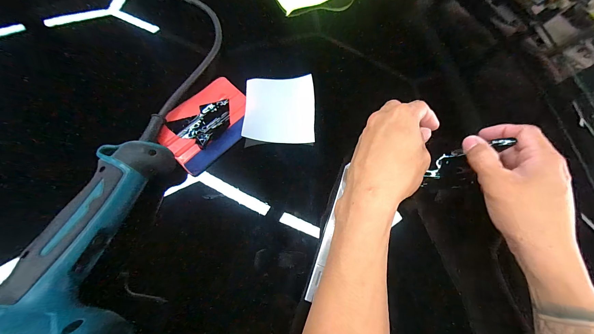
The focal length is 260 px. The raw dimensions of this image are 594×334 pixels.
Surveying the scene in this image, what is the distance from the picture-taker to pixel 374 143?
21.9 cm

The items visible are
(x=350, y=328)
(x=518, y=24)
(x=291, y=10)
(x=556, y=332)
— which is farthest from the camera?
(x=518, y=24)

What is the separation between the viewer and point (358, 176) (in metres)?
0.21

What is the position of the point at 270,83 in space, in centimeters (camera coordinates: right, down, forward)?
(-3.0, -9.3, 29.1)

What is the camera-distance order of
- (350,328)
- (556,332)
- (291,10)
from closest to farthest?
(350,328)
(556,332)
(291,10)

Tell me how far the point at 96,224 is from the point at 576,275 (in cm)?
35.9

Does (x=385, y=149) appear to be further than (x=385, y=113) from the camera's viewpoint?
No

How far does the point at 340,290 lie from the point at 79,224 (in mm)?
194

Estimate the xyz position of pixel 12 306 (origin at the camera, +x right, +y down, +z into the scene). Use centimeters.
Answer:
(-17.5, 8.6, 16.1)

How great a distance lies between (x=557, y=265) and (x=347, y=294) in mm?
157

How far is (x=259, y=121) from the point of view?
10.80 inches

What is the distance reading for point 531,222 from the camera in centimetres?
20.2

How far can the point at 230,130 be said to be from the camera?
27.3 cm

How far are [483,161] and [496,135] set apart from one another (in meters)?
0.06

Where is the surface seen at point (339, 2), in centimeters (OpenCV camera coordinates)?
(6.5, -24.8, 39.6)

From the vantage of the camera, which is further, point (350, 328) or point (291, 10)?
point (291, 10)

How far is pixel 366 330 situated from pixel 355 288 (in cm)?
2.6

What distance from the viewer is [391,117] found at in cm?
22.5

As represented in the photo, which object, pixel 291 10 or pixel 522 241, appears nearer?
pixel 522 241

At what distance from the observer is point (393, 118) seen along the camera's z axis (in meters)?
0.22

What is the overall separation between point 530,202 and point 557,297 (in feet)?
0.23

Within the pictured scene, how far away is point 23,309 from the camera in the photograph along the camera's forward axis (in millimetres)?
163

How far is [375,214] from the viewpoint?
0.19 meters
